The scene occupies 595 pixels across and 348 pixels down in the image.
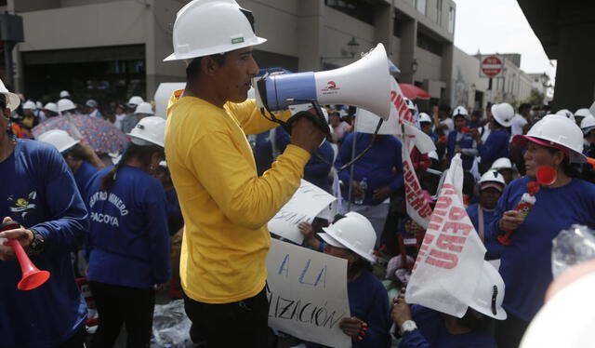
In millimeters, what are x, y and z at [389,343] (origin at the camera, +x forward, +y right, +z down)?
(2766, 558, 1034)

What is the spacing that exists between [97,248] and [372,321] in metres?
1.85

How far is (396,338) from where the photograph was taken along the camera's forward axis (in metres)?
3.20

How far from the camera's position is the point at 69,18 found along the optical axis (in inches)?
610

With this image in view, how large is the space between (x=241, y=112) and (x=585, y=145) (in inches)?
138

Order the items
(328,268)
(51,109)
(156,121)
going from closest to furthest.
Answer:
1. (328,268)
2. (156,121)
3. (51,109)

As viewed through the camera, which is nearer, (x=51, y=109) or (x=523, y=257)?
(x=523, y=257)

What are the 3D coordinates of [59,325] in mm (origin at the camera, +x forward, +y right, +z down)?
(2064, -1080, 687)

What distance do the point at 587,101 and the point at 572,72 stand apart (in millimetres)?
729

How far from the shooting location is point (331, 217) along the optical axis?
3865 mm

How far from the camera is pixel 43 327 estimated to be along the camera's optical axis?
2025 millimetres

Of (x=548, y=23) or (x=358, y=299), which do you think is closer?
(x=358, y=299)

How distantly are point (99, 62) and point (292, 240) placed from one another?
1650cm

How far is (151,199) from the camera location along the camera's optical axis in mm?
2914

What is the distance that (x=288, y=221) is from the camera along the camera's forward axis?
353cm

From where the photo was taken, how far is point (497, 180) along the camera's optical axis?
13.3 ft

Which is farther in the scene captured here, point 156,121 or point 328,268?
point 156,121

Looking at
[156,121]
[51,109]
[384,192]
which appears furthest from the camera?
[51,109]

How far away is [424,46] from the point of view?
122 ft

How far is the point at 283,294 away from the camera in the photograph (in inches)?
114

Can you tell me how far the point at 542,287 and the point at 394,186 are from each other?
90.9 inches

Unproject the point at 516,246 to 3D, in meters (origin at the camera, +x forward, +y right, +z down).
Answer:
(2.85, 1.37, 0.45)

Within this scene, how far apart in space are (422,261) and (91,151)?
10.5 feet
